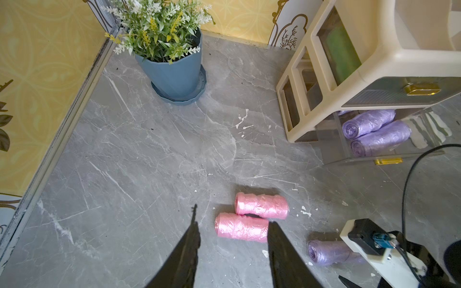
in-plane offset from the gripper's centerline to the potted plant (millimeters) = left 110, up 108
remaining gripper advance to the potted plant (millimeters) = 234
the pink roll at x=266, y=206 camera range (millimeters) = 308
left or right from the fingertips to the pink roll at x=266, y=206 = right
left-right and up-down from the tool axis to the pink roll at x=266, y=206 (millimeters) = right 66, down 158
